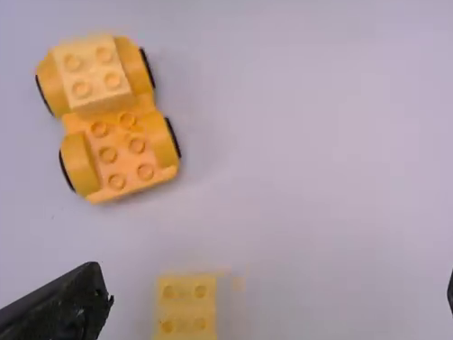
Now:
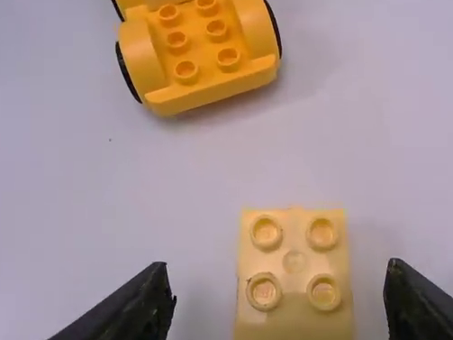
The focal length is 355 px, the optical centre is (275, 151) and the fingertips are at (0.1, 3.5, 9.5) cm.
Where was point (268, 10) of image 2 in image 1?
[170, 130]
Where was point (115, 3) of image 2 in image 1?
[48, 105]
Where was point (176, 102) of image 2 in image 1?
[107, 200]
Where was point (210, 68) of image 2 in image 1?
[132, 177]
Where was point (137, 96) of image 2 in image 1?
[75, 191]
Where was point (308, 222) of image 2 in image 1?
[193, 287]
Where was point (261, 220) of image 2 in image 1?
[168, 287]
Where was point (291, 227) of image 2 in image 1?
[184, 291]
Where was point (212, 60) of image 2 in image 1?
[134, 171]
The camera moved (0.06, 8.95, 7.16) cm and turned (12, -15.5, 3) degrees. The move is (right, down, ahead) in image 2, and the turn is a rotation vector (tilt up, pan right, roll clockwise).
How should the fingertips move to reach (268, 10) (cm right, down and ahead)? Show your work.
In image 1: (170, 130)
Lens distortion: small
Corrected for the turn = (170, 130) rotated by (-12, 15.5, -3) degrees = (270, 207)
Shift in y = 207 - 10 = 197 px
Pixels from centre = 207 - 151 = 56 px
Depth = (focal length * move down - pixels from centre * move ahead) / shift = (355 * 8.95 - 56 * 7.16) / 197 = (3177.25 - 400.96) / 197 = 2776.29 / 197 = 14.1 cm
Right of the camera = (x - centre x) * depth / focal length = (268 - 275) * 14.1 / 355 = -0.3 cm
Down from the camera = (y - centre y) * depth / focal length = (10 - 151) * 14.1 / 355 = -5.6 cm
Offset = (right, down, depth) - fingertips = (-0.3, -5.6, 14.1) - (0.1, 3.5, 9.5) = (-0.4, -9.1, 4.6) cm
Would closing now pinch that exact spot? no
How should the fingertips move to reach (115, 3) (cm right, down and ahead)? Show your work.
In image 1: (48, 105)
Lens distortion: small
Corrected for the turn = (48, 105) rotated by (-12, 15.5, -3) degrees = (166, 189)
Shift in y = 189 - 3 = 186 px
Pixels from centre = 189 - 151 = 38 px
Depth = (focal length * move down - pixels from centre * move ahead) / shift = (355 * 8.95 - 38 * 7.16) / 186 = (3177.25 - 272.08) / 186 = 2905.17 / 186 = 15.6 cm
Right of the camera = (x - centre x) * depth / focal length = (115 - 275) * 15.6 / 355 = -7.0 cm
Down from the camera = (y - centre y) * depth / focal length = (3 - 151) * 15.6 / 355 = -6.5 cm
Offset = (right, down, depth) - fingertips = (-7.0, -6.5, 15.6) - (0.1, 3.5, 9.5) = (-7.1, -10.0, 6.1) cm
Would closing now pinch that exact spot? no
